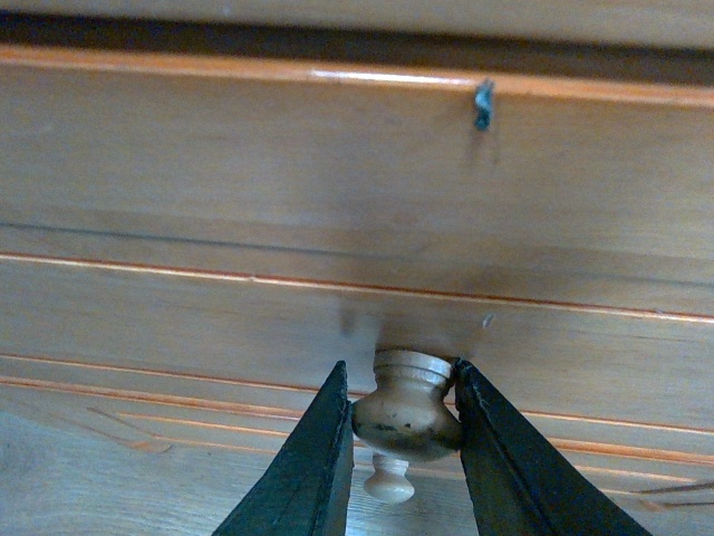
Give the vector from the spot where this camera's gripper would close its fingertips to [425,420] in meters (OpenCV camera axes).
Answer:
(0.005, 0.006, -0.014)

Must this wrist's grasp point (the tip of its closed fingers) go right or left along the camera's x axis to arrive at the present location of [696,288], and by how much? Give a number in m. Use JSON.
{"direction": "right", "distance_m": 0.038}

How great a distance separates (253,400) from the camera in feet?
0.47

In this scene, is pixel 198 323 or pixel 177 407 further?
pixel 177 407

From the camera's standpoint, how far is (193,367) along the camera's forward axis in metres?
0.12

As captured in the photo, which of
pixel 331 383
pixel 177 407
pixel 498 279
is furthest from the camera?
pixel 177 407

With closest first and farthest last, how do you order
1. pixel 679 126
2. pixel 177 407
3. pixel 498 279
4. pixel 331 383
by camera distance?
pixel 679 126, pixel 498 279, pixel 331 383, pixel 177 407

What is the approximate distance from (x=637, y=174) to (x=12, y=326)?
12.5cm

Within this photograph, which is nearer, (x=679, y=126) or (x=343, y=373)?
(x=679, y=126)

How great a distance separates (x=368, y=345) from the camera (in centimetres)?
9.0

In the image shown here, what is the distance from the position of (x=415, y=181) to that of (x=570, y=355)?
2.12 inches

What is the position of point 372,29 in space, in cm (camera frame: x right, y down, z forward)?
(0.1, -2.1, 3.9)

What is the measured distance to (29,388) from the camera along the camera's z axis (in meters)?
0.17

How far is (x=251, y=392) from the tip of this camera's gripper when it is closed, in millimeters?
54

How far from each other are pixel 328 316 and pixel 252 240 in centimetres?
2.4

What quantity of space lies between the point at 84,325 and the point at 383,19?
0.09 metres

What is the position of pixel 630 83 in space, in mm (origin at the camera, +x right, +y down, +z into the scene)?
(24, -17, 38)

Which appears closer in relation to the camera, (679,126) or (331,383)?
(679,126)

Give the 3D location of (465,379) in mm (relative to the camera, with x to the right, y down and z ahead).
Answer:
(21, 21, 87)

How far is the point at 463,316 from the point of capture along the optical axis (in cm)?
7.5

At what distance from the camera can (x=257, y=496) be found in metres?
0.06

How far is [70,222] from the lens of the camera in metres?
0.06

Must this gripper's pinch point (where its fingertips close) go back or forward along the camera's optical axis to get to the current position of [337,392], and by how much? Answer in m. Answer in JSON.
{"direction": "back", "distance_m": 0.018}

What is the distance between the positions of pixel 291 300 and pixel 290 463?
26 millimetres

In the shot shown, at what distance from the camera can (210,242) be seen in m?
0.06

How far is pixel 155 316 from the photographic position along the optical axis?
0.283 feet

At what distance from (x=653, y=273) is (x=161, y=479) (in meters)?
0.42
